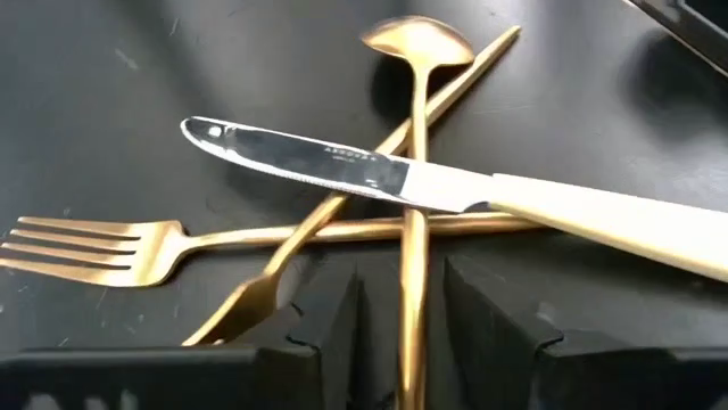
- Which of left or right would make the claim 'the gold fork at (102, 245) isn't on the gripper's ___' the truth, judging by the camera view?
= right
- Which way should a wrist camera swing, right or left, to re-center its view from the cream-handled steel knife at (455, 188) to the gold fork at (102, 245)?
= left
